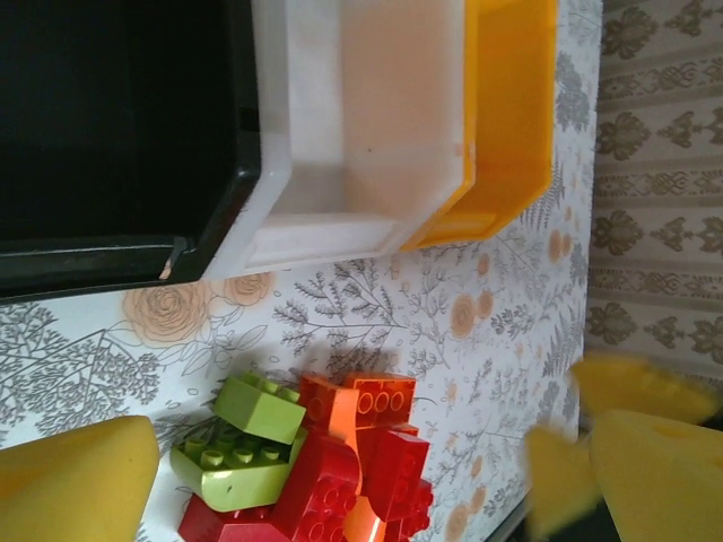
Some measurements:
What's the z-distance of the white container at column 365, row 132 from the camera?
10.1 inches

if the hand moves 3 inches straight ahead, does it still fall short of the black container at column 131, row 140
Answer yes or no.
Yes

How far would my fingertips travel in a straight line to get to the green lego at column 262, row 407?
5.0 inches

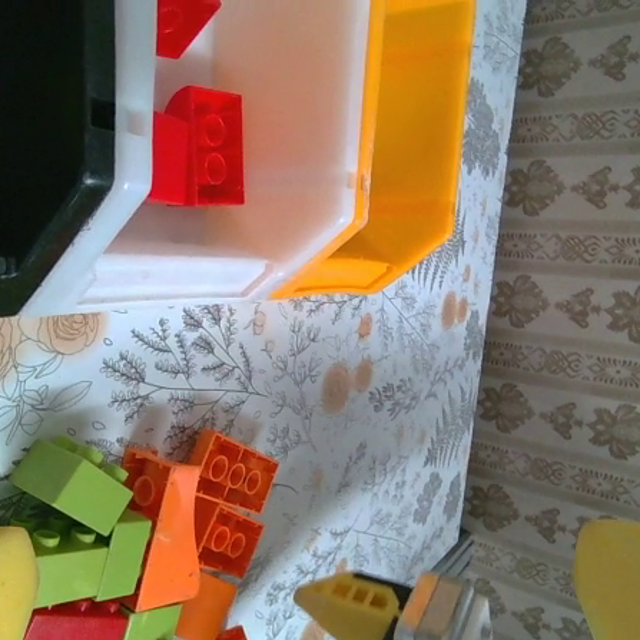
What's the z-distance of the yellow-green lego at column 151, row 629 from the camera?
9.5 inches

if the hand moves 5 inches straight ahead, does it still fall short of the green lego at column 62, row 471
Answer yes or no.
No

